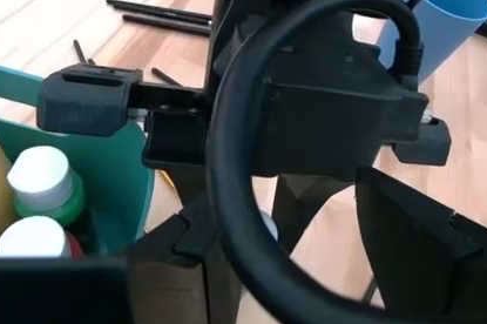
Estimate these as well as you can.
- When the blue cup is spotted after the white cap @ (34,238) during a straight side-to-side glance across the photo, toward which side, right or left, is the glance moving?
[A] left
[B] right
- [B] right
- If the white cap @ (34,238) tows the blue cup behind it, which way is the pair heading in the image, right or left?
[A] right
[B] left
- [B] left
- If a radar at the camera scanned the scene, which of the white cap @ (34,238) or the blue cup would give the shorter echo delay?
[A] the blue cup
[B] the white cap
- [B] the white cap
- Which direction should the blue cup be pushed, away from the camera or toward the camera, so it ends up the same distance from the lens as the white cap @ (34,238)?
[A] away from the camera
[B] toward the camera
- [B] toward the camera
